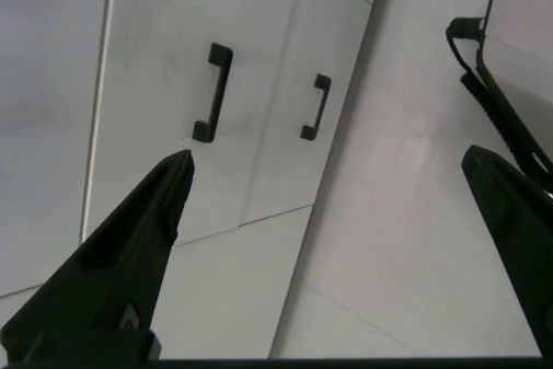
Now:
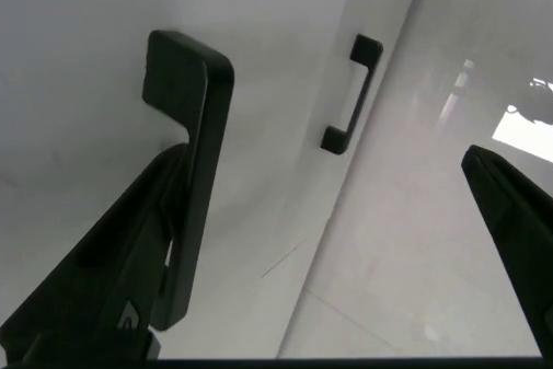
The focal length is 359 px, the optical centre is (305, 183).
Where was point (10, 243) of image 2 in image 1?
[180, 111]
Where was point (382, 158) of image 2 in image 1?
[349, 166]
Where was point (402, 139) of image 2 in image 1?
[361, 152]
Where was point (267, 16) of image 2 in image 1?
[266, 55]
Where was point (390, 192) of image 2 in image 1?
[355, 190]
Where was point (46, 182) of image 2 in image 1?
[192, 94]
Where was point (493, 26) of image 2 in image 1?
[408, 78]
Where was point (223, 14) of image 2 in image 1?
[249, 51]
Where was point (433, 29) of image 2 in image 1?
[374, 81]
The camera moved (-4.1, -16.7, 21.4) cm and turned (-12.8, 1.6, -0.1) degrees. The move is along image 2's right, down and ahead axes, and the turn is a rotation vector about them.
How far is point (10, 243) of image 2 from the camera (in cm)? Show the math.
In image 1: (180, 111)
Lens distortion: small
Corrected for the turn = (180, 111) rotated by (12.8, -1.6, 0.1) degrees = (159, 21)
Parallax in y = 21 − 243 = -222 px
Pixels from centre = 21 − 183 = -162 px
Depth = (focal length × move down − pixels from centre × move ahead) / parallax = (359 × (-16.7) − (-162) × 21.4) / (-222) = (-5995.3 − (-3466.8)) / (-222) = -2528.5 / (-222) = 11.4 cm
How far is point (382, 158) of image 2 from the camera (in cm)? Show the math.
In image 1: (349, 166)
Lens distortion: small
Corrected for the turn = (349, 166) rotated by (12.8, -1.6, 0.1) degrees = (340, 84)
Parallax in y = 84 − 158 = -74 px
Pixels from centre = 84 − 183 = -99 px
Depth = (focal length × move down − pixels from centre × move ahead) / parallax = (359 × (-16.7) − (-99) × 21.4) / (-74) = (-5995.3 − (-2118.6)) / (-74) = -3876.7 / (-74) = 52.4 cm
